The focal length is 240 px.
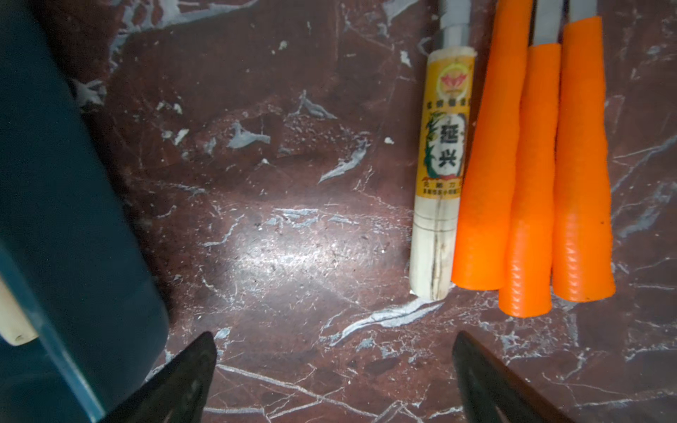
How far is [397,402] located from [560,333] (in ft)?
0.446

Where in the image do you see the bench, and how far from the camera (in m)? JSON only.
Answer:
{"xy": [274, 238], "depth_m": 0.161}

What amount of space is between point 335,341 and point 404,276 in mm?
73

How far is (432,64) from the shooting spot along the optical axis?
11.5 centimetres

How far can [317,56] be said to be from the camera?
12.8cm

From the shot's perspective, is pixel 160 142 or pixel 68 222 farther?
pixel 160 142

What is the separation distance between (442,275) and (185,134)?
0.559ft

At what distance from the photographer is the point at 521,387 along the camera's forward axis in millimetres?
66

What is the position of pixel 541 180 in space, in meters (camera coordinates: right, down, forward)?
(0.114, -0.014, 0.130)

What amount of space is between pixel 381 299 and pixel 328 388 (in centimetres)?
9.3

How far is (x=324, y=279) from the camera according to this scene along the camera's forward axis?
169mm

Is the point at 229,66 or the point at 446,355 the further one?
the point at 446,355

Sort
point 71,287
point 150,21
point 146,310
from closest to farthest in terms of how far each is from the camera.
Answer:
point 71,287
point 150,21
point 146,310

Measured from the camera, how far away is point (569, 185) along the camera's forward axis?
0.431ft

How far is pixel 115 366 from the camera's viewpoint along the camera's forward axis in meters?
0.118

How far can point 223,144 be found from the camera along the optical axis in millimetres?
143

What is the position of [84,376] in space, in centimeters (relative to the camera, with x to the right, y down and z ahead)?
(-10.7, 6.8, 10.2)

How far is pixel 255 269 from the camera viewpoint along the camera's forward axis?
0.168m
